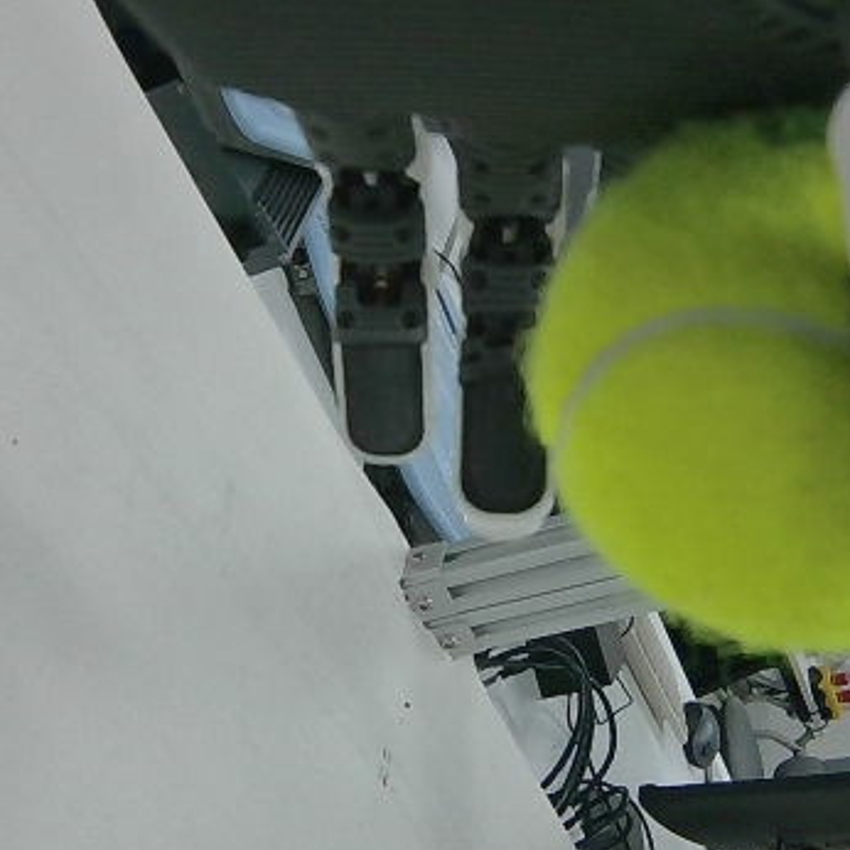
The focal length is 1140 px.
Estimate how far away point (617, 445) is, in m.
0.10
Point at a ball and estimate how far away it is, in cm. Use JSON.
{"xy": [708, 384], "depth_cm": 9.7}
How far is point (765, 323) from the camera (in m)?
0.09
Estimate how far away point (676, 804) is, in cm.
97.4
